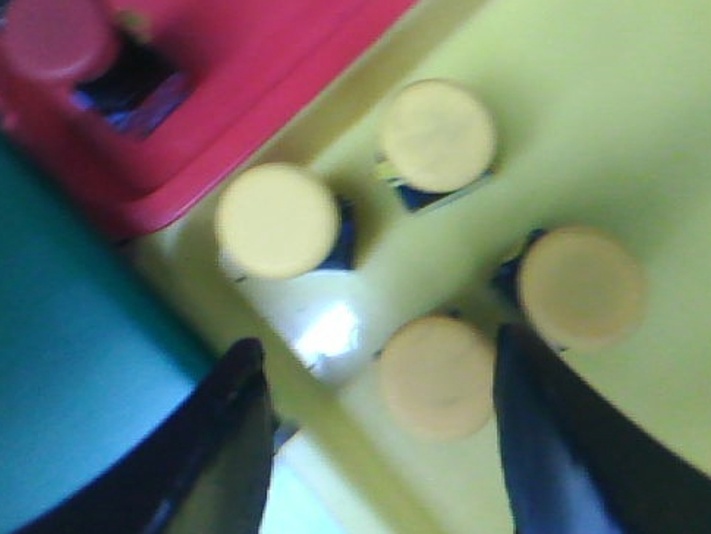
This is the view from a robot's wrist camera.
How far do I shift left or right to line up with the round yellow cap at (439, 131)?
1.7 centimetres right
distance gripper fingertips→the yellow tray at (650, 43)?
24.3 centimetres
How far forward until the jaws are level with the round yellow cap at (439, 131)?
12.6 centimetres
